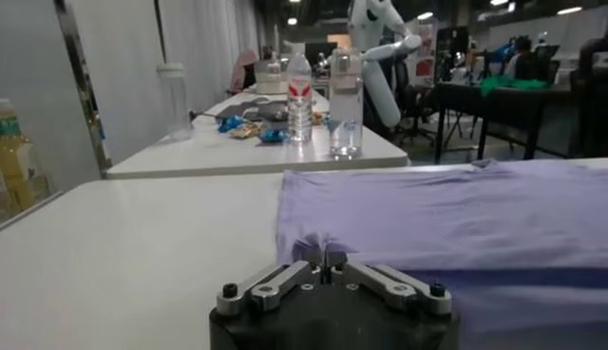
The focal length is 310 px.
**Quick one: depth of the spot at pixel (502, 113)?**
About 208.8 centimetres.

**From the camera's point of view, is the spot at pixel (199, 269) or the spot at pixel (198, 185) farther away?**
The spot at pixel (198, 185).

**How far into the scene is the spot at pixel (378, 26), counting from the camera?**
About 191.8 centimetres.

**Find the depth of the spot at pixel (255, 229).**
About 38.0 centimetres.

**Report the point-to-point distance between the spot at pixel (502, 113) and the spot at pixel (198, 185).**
About 221.5 centimetres.

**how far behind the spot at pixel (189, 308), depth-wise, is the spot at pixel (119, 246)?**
About 9.3 centimetres.

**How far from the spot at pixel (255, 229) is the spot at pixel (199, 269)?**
About 8.8 centimetres.

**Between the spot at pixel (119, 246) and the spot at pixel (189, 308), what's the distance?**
About 15.2 centimetres.

